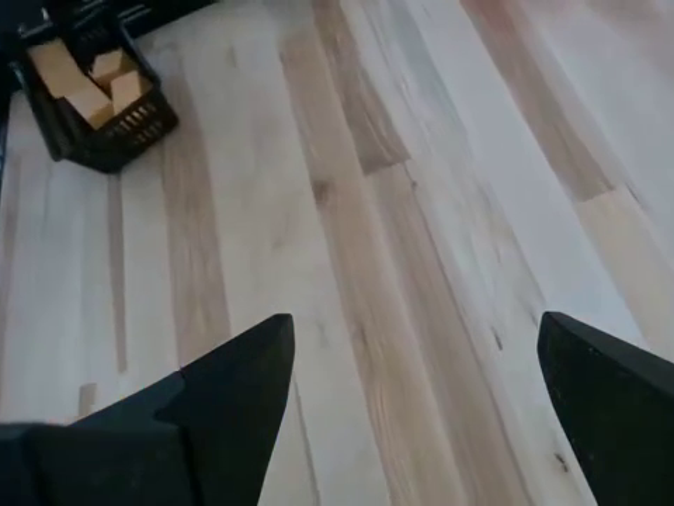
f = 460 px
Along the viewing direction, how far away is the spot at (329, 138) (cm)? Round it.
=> 39cm.
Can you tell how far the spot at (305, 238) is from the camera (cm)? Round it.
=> 36cm.
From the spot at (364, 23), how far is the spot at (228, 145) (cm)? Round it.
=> 17cm
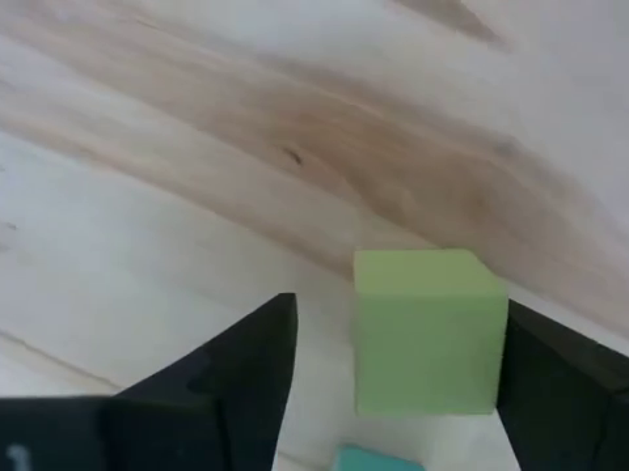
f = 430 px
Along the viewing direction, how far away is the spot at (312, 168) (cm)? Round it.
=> 11cm.
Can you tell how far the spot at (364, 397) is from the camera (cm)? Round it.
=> 9cm.
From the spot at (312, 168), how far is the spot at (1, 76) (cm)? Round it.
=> 8cm
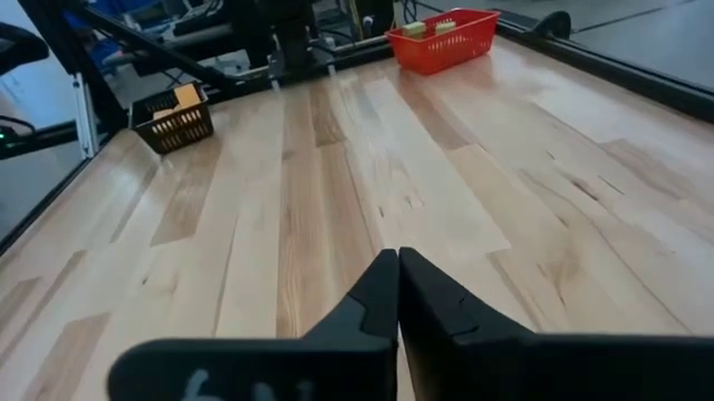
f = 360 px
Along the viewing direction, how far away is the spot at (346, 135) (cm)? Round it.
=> 46cm.
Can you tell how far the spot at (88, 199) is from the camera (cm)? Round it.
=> 47cm.
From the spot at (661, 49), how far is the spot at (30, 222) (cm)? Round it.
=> 343cm
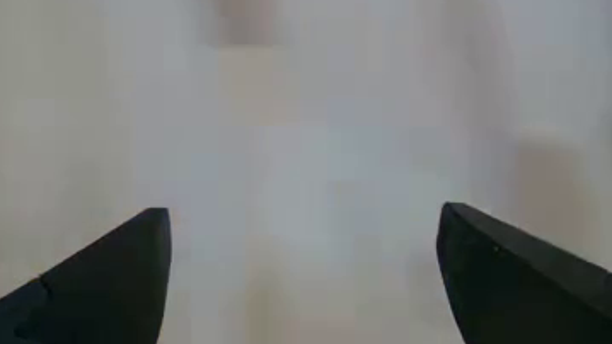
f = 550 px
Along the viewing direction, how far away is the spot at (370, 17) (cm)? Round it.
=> 25cm.
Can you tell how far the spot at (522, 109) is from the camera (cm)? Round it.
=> 26cm.
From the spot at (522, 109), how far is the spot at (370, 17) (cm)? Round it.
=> 8cm
